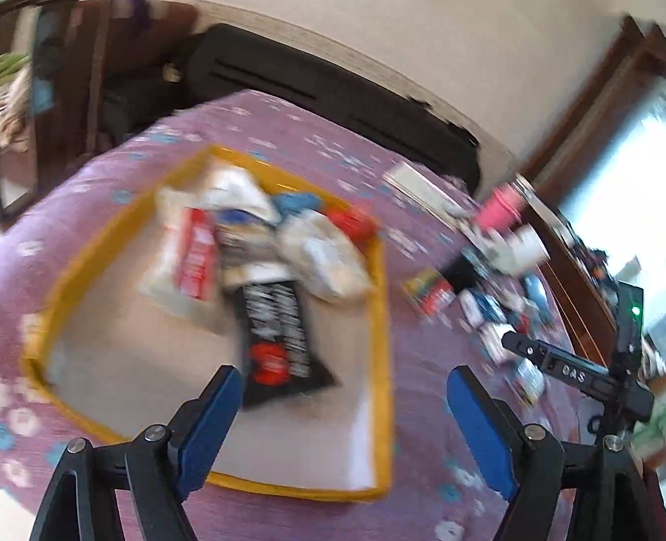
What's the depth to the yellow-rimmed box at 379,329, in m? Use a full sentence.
Along the camera's viewing axis, the yellow-rimmed box at 379,329 is 0.256 meters out.
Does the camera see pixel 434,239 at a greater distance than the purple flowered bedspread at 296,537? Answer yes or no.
Yes
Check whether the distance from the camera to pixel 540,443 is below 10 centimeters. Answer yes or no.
Yes
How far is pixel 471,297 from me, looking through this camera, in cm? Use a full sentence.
The depth of pixel 471,297 is 41.2 centimeters.
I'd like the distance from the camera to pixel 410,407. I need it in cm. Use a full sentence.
Along the camera's viewing axis, pixel 410,407 is 25.0 centimeters out.
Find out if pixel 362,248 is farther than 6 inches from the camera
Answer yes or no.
Yes
